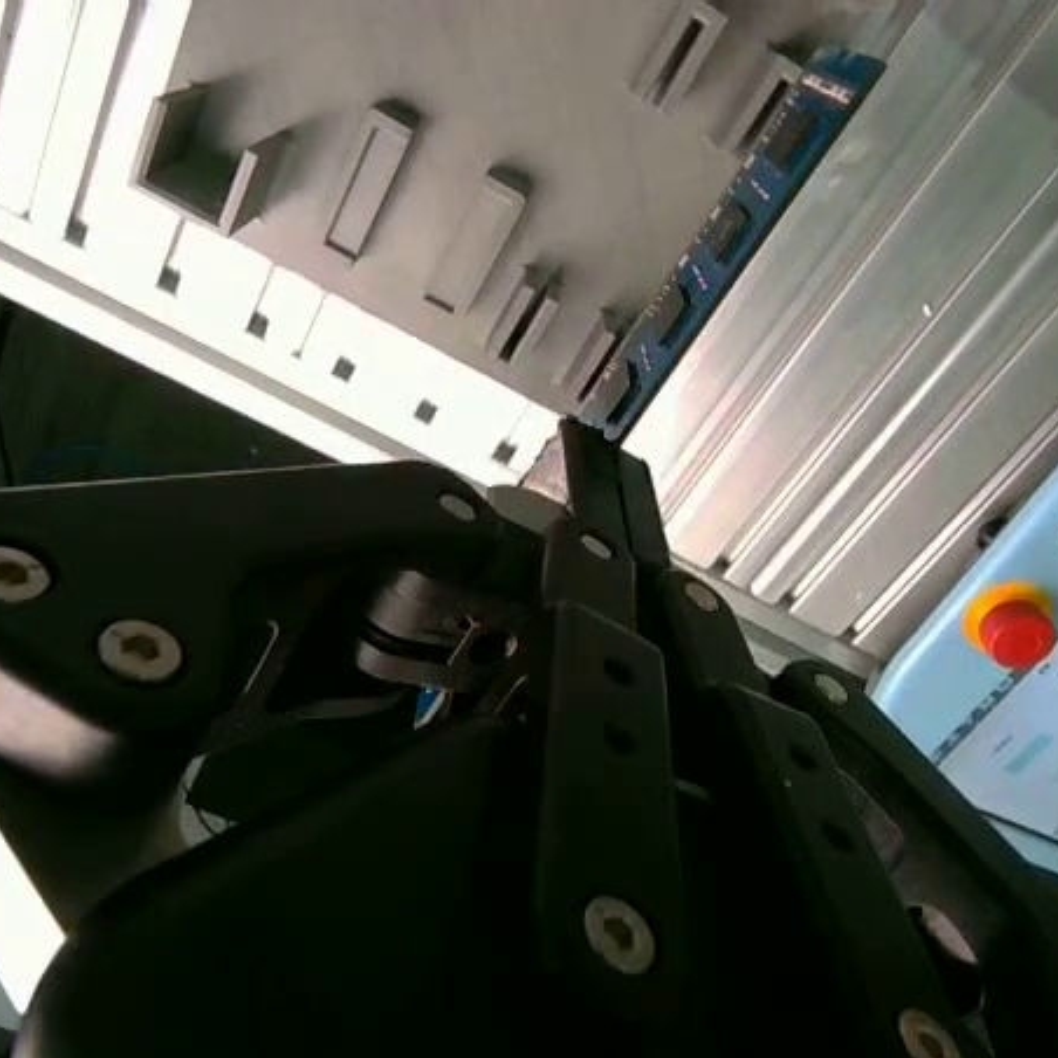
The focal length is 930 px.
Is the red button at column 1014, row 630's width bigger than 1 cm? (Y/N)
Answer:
Y
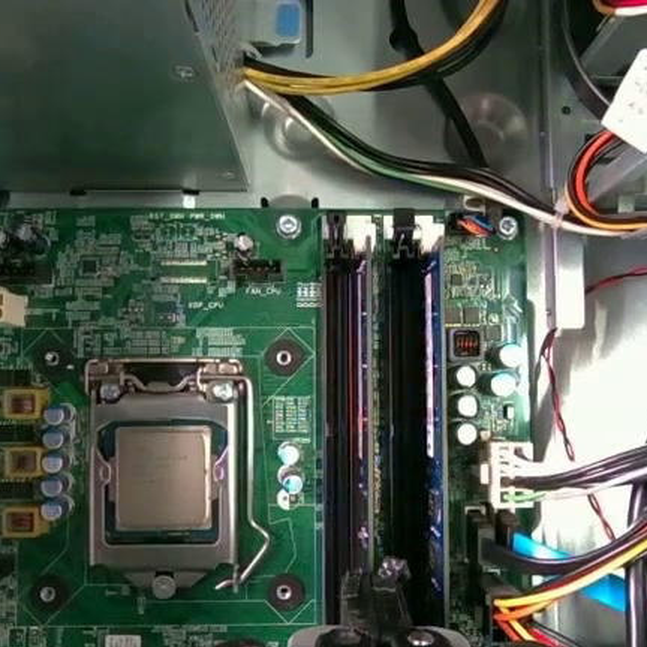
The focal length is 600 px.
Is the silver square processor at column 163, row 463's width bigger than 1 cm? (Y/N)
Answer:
Y
